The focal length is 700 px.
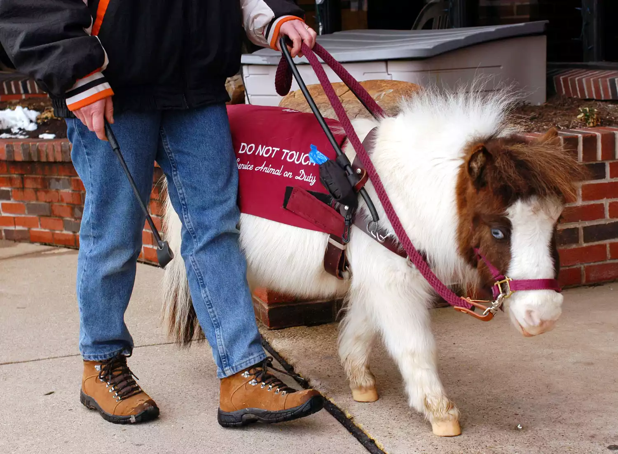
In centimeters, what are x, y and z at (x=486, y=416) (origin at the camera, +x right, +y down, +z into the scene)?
(65, 70, 260)

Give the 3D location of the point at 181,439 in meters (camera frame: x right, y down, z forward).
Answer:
(-0.46, 0.77, 2.54)

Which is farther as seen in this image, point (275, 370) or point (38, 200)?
point (38, 200)

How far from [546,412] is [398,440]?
59 cm

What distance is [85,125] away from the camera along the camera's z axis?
8.02ft

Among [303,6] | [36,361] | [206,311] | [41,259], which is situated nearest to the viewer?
[206,311]

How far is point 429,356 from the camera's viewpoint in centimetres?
246

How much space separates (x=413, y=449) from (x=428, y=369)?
273 millimetres

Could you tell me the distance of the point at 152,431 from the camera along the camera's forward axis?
2.60 metres

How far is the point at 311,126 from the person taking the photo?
2676 mm

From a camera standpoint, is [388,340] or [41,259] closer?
[388,340]

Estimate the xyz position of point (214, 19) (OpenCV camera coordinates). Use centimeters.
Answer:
(-33, -72, 245)

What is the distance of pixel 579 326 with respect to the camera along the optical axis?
339 centimetres

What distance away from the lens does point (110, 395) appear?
106 inches

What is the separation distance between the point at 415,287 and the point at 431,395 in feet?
1.23

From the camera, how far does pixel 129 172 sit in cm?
244

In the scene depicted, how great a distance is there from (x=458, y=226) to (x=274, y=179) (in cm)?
71

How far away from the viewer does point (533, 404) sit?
2.67m

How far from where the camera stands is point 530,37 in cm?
424

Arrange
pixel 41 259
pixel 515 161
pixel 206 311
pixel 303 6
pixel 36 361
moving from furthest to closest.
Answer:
pixel 303 6
pixel 41 259
pixel 36 361
pixel 206 311
pixel 515 161

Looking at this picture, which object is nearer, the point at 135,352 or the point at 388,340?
the point at 388,340

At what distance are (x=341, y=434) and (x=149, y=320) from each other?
157cm

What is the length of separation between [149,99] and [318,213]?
0.71 metres
